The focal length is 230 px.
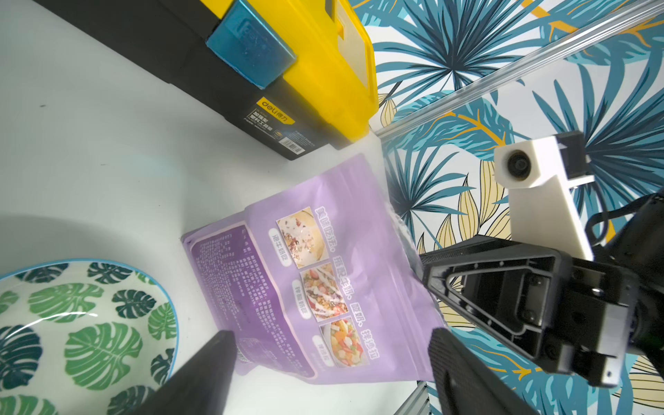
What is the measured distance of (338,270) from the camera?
16.7 cm

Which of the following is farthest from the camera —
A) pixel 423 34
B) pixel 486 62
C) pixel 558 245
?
pixel 486 62

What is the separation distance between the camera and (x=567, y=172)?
0.157 meters

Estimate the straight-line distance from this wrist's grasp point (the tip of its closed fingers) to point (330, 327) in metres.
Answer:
0.090

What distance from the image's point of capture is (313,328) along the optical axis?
183mm

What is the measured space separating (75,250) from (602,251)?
411 mm

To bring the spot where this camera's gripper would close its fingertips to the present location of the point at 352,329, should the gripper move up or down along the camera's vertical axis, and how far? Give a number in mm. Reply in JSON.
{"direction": "down", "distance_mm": 35}

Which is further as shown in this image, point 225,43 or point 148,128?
point 148,128

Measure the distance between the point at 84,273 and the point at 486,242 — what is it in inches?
11.55

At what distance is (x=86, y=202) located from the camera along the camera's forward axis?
20.3 cm

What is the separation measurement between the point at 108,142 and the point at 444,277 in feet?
1.035

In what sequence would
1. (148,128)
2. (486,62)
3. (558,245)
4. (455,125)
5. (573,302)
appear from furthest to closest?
(455,125) > (486,62) > (148,128) > (558,245) > (573,302)

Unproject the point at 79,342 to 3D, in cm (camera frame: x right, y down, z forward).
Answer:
(-19.1, 9.7, 17.5)

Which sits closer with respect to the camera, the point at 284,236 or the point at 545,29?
the point at 284,236

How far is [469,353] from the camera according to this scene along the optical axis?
76 millimetres

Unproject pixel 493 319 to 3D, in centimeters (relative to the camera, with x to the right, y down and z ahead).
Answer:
(10.7, 7.0, 15.2)

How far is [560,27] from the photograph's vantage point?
0.547 m

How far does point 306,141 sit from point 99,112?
0.233 metres

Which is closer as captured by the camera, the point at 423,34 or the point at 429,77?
the point at 423,34

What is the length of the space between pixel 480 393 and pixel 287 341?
0.534 feet

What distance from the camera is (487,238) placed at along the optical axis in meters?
0.184

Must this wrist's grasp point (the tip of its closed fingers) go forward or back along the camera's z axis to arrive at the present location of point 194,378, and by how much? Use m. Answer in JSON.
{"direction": "back", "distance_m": 0.027}

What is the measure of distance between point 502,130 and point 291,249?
2.358 feet

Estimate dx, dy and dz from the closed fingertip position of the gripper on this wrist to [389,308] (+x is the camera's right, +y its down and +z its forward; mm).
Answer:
(40, 15, 65)

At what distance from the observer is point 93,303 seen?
0.181m

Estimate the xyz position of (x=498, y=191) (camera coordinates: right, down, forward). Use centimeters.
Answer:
(44.8, -3.7, 62.1)

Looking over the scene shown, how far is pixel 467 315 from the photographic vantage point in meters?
0.154
